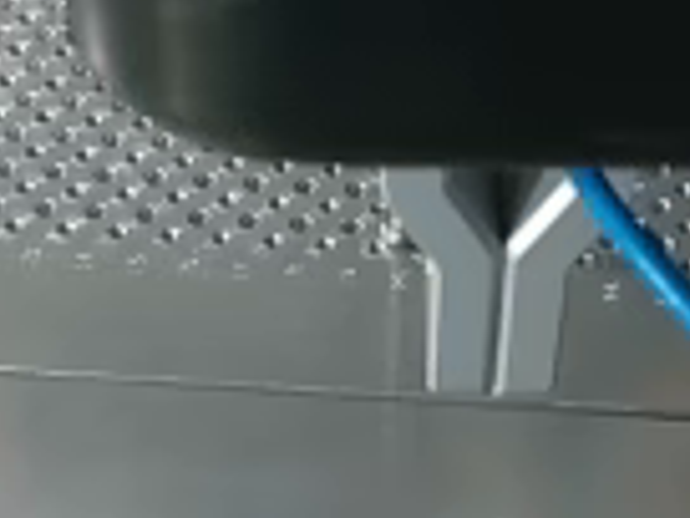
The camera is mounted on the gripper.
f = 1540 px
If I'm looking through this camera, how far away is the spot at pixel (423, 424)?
53.4 cm
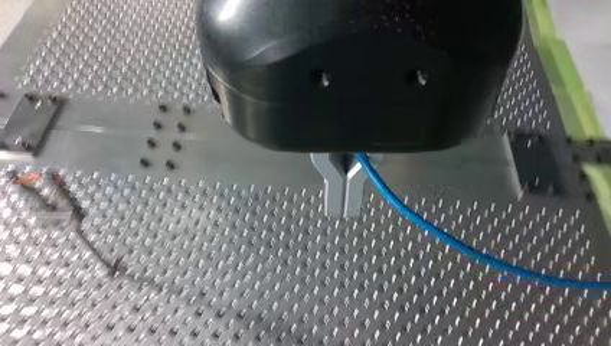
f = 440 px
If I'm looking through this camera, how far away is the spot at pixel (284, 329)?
42.1 cm
